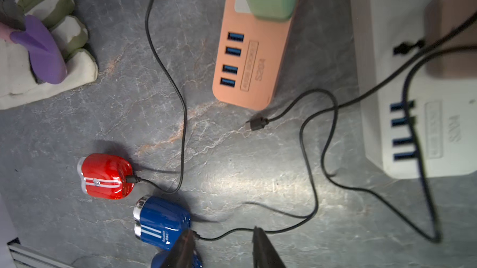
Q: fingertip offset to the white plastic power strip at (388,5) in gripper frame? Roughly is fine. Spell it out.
ninety-four millimetres to the right, then one hundred five millimetres up, then sixty-one millimetres forward
